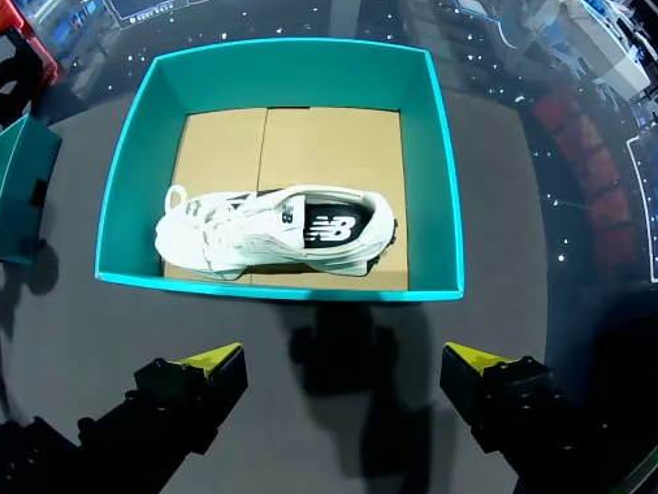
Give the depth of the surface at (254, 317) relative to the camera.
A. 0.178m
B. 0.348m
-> B
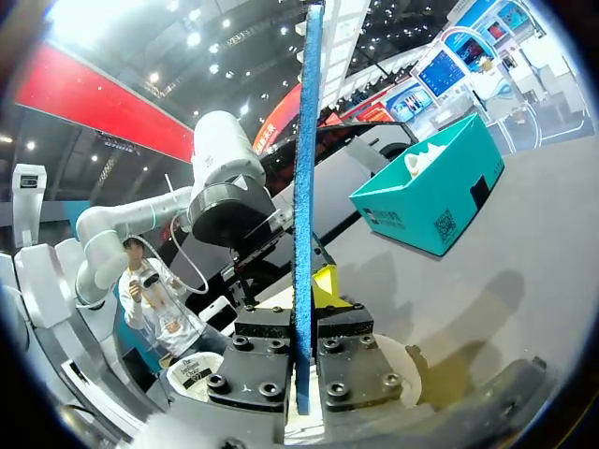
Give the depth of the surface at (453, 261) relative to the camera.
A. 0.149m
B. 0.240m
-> B
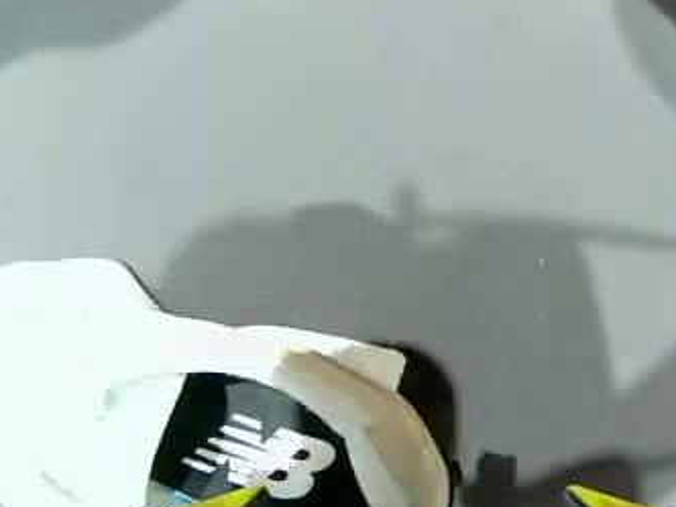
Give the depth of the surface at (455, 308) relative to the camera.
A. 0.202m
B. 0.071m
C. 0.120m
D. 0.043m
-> A
